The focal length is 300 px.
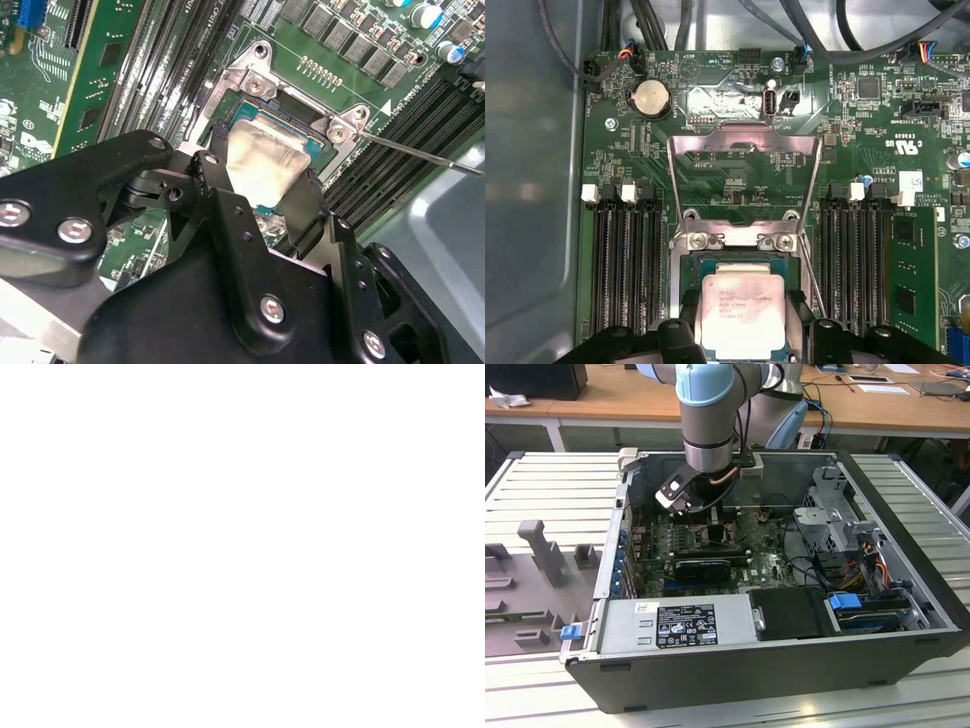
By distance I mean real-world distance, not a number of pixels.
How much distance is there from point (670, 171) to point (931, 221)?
0.420 feet

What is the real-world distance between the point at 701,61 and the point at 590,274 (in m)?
0.135

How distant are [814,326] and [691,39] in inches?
6.85

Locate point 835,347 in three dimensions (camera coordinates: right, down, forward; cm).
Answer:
(3.5, 5.2, 9.5)

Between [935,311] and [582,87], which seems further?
[582,87]

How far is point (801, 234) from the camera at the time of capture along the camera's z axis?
0.163 meters

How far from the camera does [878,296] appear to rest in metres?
0.159

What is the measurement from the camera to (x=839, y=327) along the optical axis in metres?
0.107

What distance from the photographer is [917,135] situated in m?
0.167

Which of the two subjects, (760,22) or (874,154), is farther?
(760,22)

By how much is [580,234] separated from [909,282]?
17.1cm

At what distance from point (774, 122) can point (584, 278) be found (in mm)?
136

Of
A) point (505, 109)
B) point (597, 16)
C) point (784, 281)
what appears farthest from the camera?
point (597, 16)

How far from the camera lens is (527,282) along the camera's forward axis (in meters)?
0.130

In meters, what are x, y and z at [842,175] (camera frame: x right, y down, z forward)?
(0.065, -0.005, 0.167)

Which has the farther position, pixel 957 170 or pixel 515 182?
pixel 957 170

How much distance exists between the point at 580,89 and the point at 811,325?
167 millimetres

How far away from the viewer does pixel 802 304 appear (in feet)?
0.446

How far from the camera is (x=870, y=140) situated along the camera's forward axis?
0.551 feet

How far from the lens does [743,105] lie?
0.171 m

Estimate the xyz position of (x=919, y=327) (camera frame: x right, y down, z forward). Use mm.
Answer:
(89, 65, 136)

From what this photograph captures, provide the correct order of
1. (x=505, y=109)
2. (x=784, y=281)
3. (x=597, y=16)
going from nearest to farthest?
(x=505, y=109) → (x=784, y=281) → (x=597, y=16)

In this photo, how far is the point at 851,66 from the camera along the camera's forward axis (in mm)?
171
